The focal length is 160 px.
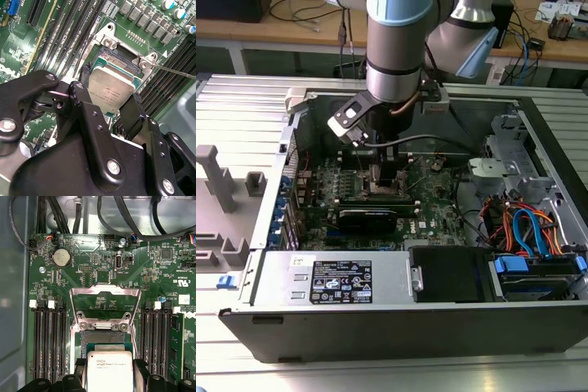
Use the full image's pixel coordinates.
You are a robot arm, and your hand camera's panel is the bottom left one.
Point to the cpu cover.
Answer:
(104, 289)

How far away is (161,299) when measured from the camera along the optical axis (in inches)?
7.13

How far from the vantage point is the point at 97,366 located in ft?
0.474

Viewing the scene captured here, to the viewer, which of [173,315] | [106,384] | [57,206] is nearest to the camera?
[106,384]

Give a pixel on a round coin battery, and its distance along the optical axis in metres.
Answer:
(61, 257), 0.186 metres

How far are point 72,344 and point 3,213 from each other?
14.9cm

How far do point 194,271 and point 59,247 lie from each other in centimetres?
16.2

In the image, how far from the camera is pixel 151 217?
0.204m

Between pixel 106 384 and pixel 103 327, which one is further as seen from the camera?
pixel 103 327

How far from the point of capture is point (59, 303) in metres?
0.173

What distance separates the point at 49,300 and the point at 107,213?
0.433 ft

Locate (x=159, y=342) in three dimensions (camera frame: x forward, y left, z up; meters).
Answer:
(0.184, -0.071, -0.056)

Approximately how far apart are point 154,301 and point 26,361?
0.555 feet

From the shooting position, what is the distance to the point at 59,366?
0.188m

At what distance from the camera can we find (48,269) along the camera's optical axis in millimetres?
193

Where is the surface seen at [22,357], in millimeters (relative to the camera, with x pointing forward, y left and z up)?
(185, 88, -74)

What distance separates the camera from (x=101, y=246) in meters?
0.192

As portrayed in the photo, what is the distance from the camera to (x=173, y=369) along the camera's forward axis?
17.0 centimetres

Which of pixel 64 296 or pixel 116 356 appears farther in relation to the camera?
pixel 64 296
